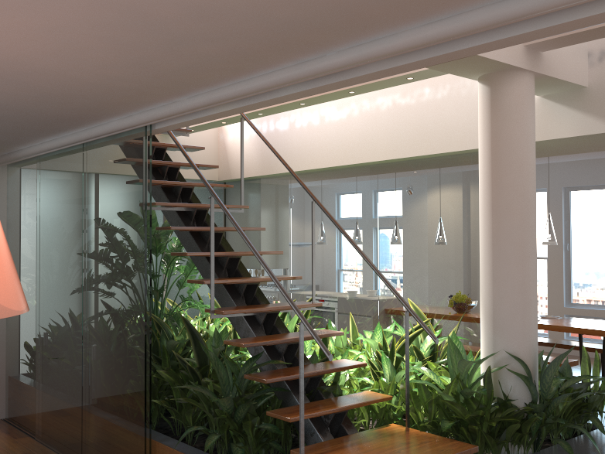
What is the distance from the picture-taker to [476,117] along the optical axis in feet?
16.7

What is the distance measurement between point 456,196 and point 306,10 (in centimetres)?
340

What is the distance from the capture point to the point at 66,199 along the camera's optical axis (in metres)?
5.06

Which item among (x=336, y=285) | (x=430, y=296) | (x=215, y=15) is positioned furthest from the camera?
(x=336, y=285)

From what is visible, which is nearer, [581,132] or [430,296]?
[581,132]

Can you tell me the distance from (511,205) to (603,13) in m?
1.99

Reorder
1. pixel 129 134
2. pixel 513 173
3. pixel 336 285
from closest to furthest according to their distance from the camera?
pixel 513 173 < pixel 129 134 < pixel 336 285

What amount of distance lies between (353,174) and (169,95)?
2.96 metres

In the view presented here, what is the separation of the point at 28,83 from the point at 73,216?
1811 millimetres

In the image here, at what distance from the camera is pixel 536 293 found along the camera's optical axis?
4.06m

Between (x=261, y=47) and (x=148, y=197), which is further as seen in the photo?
(x=148, y=197)

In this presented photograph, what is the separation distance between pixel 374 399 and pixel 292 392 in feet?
1.51

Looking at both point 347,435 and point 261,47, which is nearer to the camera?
point 261,47

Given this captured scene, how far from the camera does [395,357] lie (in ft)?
15.0

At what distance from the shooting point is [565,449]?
372cm

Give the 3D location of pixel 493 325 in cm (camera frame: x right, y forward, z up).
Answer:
(112, 402, -58)

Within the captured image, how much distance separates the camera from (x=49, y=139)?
5081 mm

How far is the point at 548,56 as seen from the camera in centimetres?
414

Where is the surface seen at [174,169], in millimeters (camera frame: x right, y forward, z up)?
(-972, 5201, 435)

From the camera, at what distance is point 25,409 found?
576cm

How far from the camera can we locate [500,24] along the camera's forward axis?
2.21m

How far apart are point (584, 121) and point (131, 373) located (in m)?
3.31

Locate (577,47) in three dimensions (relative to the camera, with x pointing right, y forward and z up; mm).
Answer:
(1749, 4375, 1142)
